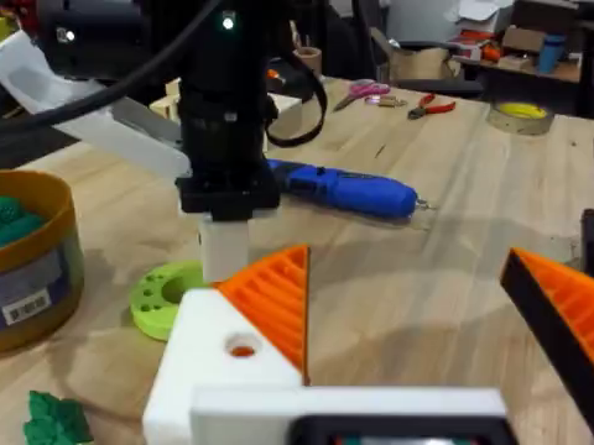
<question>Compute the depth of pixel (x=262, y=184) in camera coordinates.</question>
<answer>11.6in.</answer>
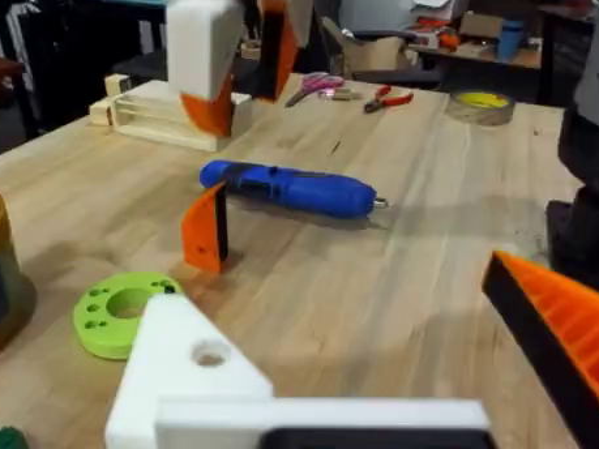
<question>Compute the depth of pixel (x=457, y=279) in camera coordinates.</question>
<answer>18.0in.</answer>
